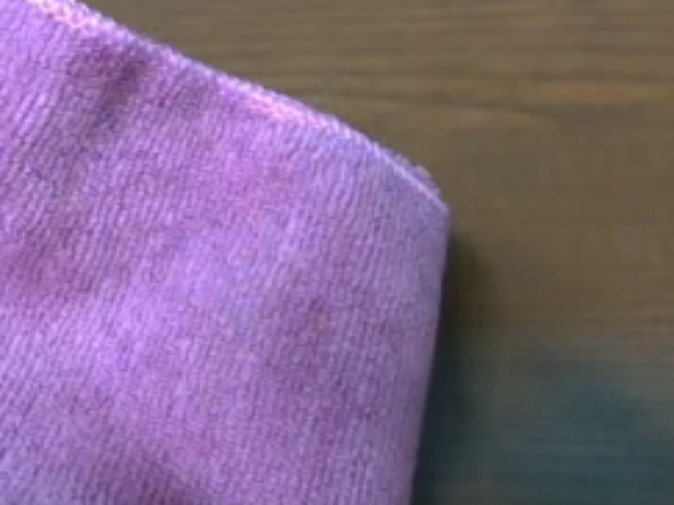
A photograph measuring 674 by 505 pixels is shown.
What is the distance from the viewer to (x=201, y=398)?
0.169 m

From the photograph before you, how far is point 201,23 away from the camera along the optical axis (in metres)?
0.370

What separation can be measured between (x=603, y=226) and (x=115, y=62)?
0.173 meters

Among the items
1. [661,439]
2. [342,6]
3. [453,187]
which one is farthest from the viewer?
[342,6]

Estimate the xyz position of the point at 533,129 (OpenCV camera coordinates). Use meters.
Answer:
(0.066, -0.043, 0.311)

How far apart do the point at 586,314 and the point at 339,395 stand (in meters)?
0.113

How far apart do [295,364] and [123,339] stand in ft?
0.108

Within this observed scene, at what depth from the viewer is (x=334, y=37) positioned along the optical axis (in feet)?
1.161

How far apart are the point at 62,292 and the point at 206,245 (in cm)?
2.9

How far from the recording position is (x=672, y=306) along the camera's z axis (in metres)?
0.262

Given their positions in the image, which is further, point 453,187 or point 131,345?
point 453,187

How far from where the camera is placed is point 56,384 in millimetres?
168

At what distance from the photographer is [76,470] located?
164mm

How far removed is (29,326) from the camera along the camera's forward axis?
0.170 meters

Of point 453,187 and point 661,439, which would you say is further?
point 453,187

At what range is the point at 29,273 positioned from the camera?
170 millimetres

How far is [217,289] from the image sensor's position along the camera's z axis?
173 millimetres

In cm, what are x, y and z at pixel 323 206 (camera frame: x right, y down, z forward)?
(-0.3, -0.9, 17.9)

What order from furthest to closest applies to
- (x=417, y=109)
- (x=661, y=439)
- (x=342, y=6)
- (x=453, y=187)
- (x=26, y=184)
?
1. (x=342, y=6)
2. (x=417, y=109)
3. (x=453, y=187)
4. (x=661, y=439)
5. (x=26, y=184)

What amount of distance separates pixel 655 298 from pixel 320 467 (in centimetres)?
13.5

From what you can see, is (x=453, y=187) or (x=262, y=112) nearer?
(x=262, y=112)

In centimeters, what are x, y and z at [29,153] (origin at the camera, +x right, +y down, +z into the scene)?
(-5.8, -1.8, 16.5)

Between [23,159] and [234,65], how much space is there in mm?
194
